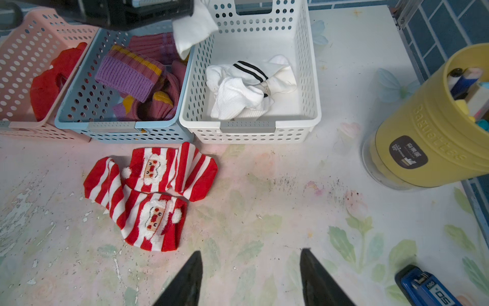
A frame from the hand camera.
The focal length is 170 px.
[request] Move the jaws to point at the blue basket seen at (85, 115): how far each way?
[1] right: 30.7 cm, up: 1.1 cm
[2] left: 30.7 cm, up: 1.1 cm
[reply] [2]
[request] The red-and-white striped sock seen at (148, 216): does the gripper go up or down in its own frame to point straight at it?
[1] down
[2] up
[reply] [1]
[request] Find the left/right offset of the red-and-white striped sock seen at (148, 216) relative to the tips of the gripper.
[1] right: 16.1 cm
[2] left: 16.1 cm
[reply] [2]
